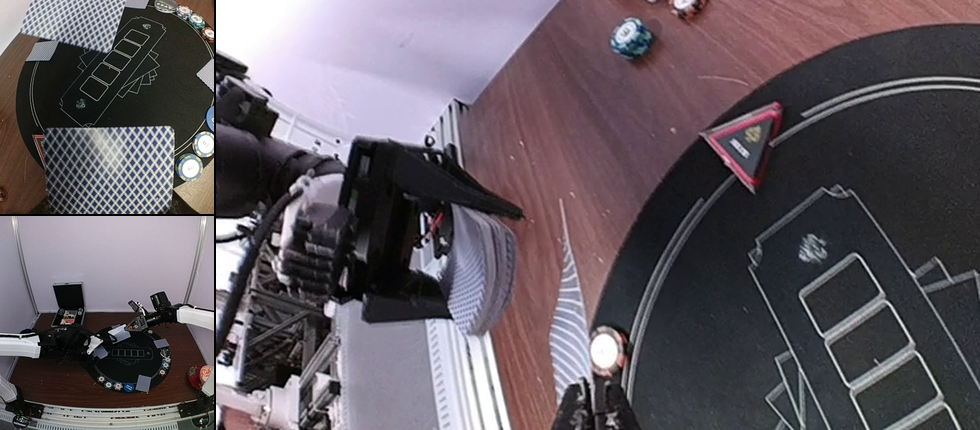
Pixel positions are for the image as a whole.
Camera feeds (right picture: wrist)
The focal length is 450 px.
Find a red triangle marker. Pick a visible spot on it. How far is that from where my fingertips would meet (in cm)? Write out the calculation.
Where the fingertips would meet: pixel (595, 402), depth: about 9.2 cm
Red triangle marker: pixel (745, 139), depth: about 32.4 cm
Ahead = object depth - fingertip depth = 32.4 - 9.2 = 23.2 cm
Right of the fingertips: about 11.6 cm
Down from the fingertips: about -7.1 cm
Straight-line distance = sqrt(ahead^2 + right^2 + down^2) = sqrt(23.2^2 + 11.6^2 + (-7.1)^2) = 26.9 cm
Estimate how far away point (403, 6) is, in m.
0.66
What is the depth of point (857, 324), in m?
0.22
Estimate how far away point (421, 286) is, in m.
0.26
